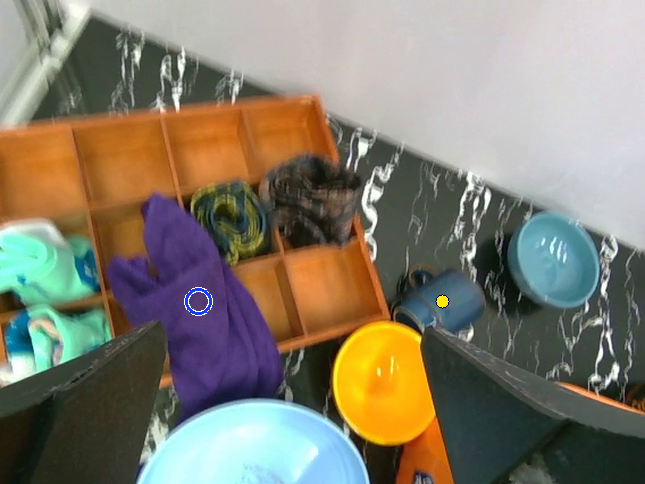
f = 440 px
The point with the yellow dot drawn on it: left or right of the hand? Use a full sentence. Relative to the end effector, the point with the yellow dot drawn on it falls on the right.
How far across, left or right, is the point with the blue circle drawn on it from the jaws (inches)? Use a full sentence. The arm's lateral step to align the jaws with the point with the blue circle drawn on it is 3.2 inches to the left.
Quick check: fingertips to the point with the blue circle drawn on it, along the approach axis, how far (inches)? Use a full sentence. The axial distance from the jaws to the point with the blue circle drawn on it is 5.2 inches.
